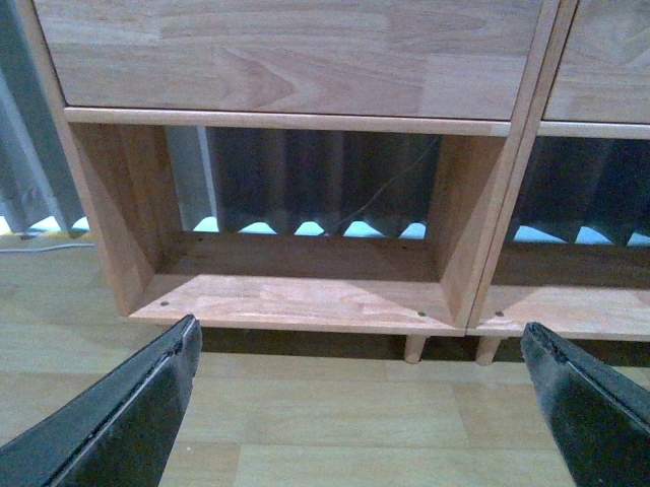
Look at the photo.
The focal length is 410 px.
Check if the spot at (258, 56) is closer to camera than the spot at (426, 381).
Yes.
How far is the spot at (453, 435) beyond the spot at (360, 35) as seen from the camera? A rough figure will do.
214 mm more distance.
How far is the spot at (265, 396) from where the picture was taken? A rough figure will do.
Looks like 704 mm.
What is the depth value of the spot at (175, 244)? A rough figure will do.
Close to 888 mm.
Say the depth of the spot at (73, 357). A rough figure will do.
The camera is 749 mm from the spot at (73, 357).
